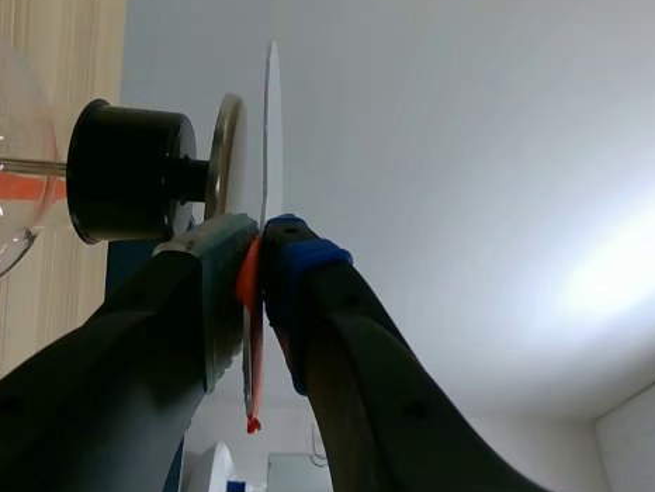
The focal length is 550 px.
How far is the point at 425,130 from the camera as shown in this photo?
4.056ft

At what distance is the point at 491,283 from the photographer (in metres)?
1.759

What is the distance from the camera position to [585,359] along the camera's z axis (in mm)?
2185

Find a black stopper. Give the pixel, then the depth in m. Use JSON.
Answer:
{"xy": [127, 170], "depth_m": 0.133}

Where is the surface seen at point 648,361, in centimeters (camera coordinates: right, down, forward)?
(125.5, 45.2, 218.5)

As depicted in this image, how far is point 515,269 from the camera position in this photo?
1.695 m

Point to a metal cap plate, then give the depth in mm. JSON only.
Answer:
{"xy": [227, 155], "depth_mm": 130}

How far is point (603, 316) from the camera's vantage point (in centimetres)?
192.0

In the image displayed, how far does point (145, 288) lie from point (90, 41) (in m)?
0.414

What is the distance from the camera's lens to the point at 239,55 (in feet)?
3.505

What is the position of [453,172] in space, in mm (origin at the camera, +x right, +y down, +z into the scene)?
(307, -181, 1347)

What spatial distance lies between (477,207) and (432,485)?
4.774 feet

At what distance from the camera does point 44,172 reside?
13.3 centimetres

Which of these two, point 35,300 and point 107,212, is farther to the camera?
point 35,300

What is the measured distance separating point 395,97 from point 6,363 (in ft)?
3.183

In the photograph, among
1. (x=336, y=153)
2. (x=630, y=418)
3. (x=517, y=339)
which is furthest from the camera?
(x=630, y=418)

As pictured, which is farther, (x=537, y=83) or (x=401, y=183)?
(x=401, y=183)

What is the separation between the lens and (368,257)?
1.656 m

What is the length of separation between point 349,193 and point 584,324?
3.567ft
